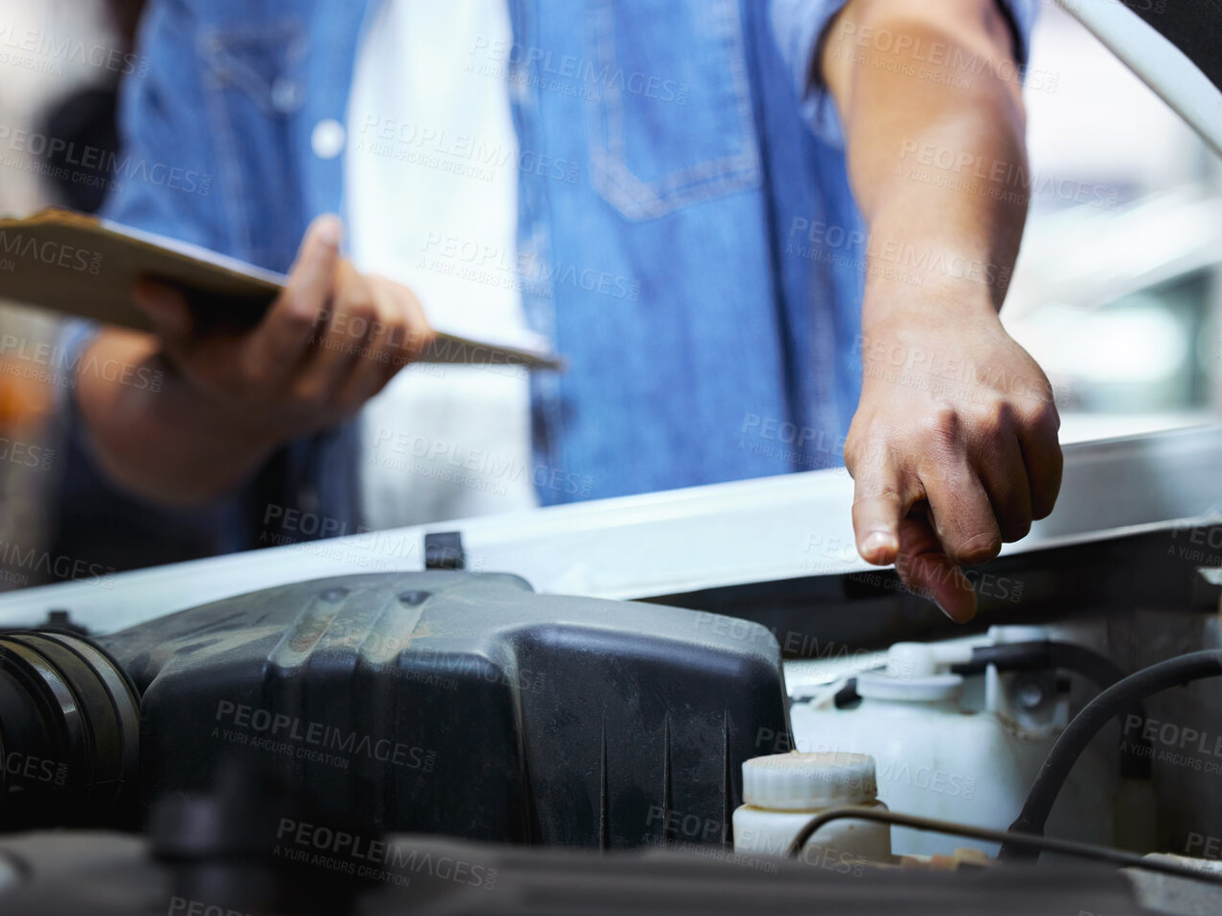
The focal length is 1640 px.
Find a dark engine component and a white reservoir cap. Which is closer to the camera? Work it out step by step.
Dark engine component: at (292, 713), depth ≈ 72.0 cm
White reservoir cap: at (807, 779), depth ≈ 65.3 cm
Depths: 65.3 < 72.0
Closer to the camera: white reservoir cap
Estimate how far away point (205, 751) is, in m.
0.73
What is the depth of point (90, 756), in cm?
70.3
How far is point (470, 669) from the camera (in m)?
0.70
